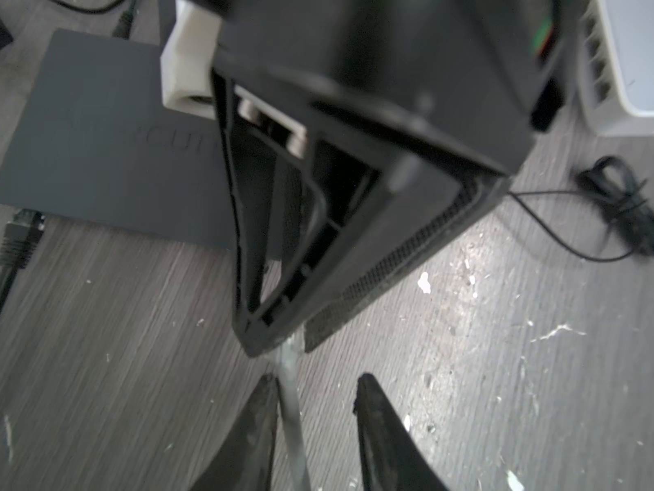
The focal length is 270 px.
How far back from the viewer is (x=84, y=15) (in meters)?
0.18

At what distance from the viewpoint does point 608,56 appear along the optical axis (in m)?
0.17

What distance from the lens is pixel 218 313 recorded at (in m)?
0.16

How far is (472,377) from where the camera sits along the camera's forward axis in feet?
0.53

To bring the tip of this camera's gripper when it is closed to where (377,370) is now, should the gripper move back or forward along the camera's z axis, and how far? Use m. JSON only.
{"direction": "forward", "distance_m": 0.062}

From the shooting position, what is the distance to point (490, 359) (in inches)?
6.42

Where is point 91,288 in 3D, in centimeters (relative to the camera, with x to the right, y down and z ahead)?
(-13.9, 2.4, 15.6)

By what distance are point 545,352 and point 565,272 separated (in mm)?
47

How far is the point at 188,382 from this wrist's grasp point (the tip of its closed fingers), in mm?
94

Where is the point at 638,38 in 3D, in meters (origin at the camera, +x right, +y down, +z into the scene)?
(0.198, -0.123, 0.178)

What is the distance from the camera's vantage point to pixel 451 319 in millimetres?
165

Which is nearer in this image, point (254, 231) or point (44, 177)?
point (254, 231)

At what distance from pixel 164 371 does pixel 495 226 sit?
0.21 meters

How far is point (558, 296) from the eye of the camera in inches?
6.71

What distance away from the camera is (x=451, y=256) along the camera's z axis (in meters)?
0.17

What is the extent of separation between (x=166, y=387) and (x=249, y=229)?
0.12 metres

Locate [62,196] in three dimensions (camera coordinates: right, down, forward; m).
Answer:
(-0.141, -0.025, 0.138)

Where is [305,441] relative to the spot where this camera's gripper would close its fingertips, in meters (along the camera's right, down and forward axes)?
(-0.007, 0.051, 0.055)

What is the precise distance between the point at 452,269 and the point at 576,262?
0.251ft

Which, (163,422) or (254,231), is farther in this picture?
(163,422)

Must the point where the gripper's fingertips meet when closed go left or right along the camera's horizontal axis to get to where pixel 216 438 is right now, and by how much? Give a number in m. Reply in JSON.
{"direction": "left", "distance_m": 0.054}

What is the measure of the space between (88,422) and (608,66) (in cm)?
36.0

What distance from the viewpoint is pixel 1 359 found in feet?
0.49

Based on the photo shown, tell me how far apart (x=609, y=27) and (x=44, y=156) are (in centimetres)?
34.0
